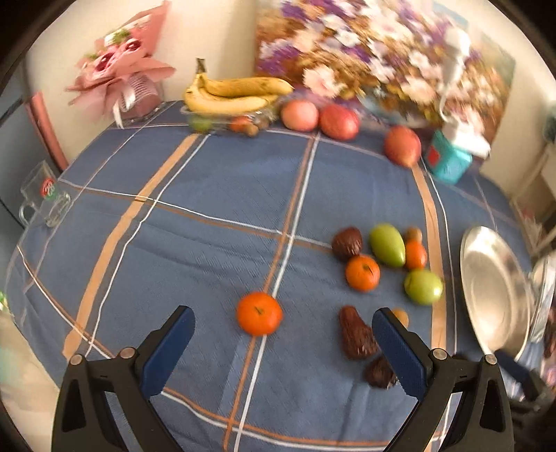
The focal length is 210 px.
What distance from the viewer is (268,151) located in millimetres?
328

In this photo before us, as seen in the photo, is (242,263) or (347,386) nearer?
(347,386)

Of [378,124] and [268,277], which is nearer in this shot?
[268,277]

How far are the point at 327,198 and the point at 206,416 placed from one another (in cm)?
29.0

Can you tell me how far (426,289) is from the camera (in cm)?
18.8

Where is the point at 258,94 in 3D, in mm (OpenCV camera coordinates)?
(-43, -275, 321)

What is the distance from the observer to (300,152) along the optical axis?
0.328m

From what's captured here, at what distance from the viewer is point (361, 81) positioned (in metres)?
0.312

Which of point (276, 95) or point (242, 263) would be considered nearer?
point (242, 263)

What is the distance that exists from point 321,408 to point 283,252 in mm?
168

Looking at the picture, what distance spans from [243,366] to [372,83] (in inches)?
19.81

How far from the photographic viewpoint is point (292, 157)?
1.053 ft

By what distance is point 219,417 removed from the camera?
14.0 cm

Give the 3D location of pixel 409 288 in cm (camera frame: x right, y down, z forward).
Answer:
(14.0, 4.9, 19.9)

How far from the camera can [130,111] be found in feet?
1.272

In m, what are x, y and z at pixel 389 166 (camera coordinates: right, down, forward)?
(0.195, -0.140, 0.330)

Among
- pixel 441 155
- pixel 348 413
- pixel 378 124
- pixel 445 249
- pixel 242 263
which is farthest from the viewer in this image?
pixel 378 124

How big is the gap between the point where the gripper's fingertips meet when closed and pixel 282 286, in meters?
0.084

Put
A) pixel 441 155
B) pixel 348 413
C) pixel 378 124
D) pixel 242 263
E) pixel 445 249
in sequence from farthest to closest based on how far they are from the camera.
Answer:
pixel 378 124 > pixel 441 155 > pixel 445 249 > pixel 242 263 > pixel 348 413

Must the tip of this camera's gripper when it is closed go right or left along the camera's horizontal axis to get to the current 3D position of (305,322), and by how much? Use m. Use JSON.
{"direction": "right", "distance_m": 0.024}

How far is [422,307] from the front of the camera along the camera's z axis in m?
0.205

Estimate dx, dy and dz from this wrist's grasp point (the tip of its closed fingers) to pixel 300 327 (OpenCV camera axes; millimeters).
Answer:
(18, 44, 63)

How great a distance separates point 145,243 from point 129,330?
0.358 ft

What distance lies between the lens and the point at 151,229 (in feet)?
0.787

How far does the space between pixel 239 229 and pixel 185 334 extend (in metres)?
0.168

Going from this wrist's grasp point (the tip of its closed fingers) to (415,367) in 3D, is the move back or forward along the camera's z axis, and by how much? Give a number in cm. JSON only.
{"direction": "back", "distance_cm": 7.1}

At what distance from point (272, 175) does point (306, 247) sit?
125 mm
